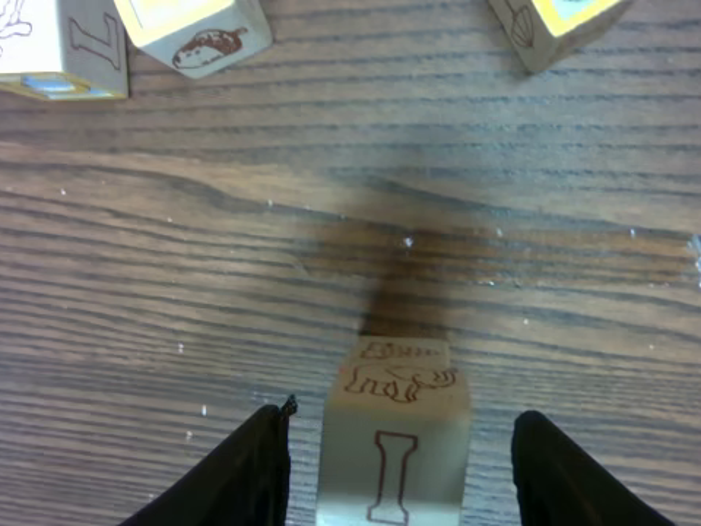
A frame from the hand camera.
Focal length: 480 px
On the screen, to get to the turtle cube at (396, 411), which vertical direction does the pale wooden cube at (199, 35) need to take?
down
Say left or right: where is the gripper relative to the pale wooden cube at (199, 35) in the picture?
right
I need the yellow-faced cube at (552, 27) lined up with the gripper without moving the gripper. Should I move it left or right, as it appears in the image?
left
Is the turtle cube at (396, 411) located up or down from the yellow-faced cube at (552, 27), as seen in the picture?
down
Which side of the yellow-faced cube at (552, 27) is the turtle cube at (396, 411) on in the image, left or right?
left
